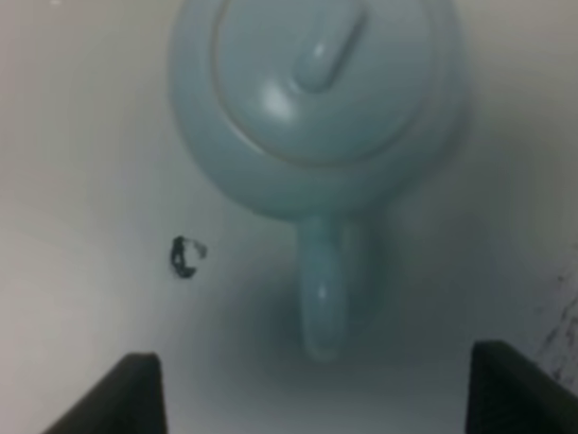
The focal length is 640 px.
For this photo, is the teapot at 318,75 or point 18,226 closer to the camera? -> teapot at 318,75
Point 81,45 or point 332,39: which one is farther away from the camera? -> point 81,45
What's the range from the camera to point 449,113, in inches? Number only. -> 8.3
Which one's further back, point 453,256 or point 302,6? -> point 453,256
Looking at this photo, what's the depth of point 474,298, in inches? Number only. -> 8.2
